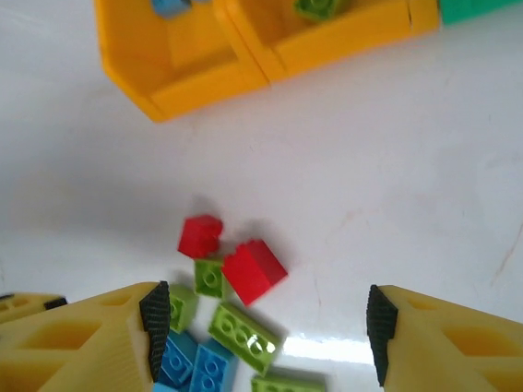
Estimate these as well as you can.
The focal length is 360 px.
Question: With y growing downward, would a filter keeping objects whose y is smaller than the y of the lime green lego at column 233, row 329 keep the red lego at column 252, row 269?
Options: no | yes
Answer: yes

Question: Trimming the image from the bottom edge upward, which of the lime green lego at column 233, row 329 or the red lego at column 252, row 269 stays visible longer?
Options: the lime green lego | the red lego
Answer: the red lego

